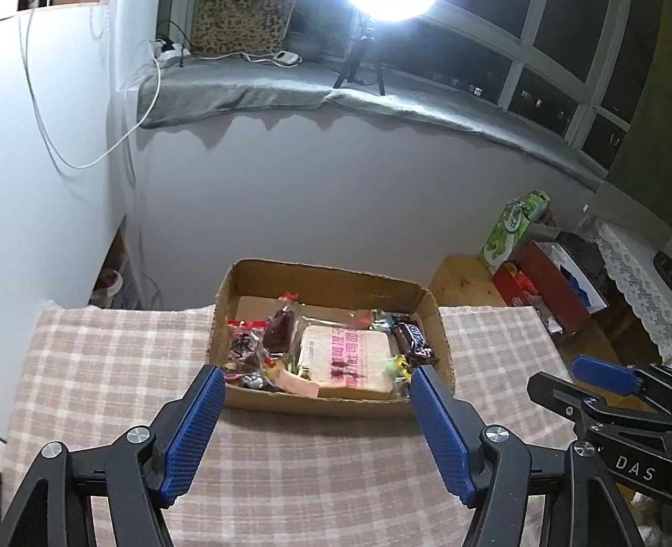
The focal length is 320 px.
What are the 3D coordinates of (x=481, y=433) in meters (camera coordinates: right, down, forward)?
(0.041, 0.044, 0.076)

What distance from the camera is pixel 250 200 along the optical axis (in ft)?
2.48

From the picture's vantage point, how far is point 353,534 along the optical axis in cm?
23.6

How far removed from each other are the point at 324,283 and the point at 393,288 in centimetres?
9.2

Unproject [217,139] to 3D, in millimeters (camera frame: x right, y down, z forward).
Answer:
(-253, -294, 630)

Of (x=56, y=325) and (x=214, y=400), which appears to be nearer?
(x=214, y=400)

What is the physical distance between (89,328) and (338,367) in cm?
31.6

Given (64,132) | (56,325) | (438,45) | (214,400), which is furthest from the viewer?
(438,45)

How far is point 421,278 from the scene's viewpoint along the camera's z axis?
109.9cm

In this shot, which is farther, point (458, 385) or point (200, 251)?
point (200, 251)

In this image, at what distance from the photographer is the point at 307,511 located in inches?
9.71

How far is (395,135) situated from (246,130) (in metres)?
0.34

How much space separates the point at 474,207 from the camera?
914 mm

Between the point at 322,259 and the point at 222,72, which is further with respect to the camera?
the point at 322,259

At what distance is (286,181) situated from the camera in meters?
0.74

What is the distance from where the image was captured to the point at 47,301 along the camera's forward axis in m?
0.33

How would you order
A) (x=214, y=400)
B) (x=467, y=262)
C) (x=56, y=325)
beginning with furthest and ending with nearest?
1. (x=467, y=262)
2. (x=56, y=325)
3. (x=214, y=400)

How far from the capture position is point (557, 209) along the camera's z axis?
3.251 ft

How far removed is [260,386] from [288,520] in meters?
0.15

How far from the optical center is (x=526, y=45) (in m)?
1.17

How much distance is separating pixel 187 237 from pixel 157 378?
1.832 feet

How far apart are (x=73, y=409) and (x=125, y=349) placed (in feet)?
0.33

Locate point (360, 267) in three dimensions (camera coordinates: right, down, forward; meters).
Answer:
(0.075, -0.018, 0.995)
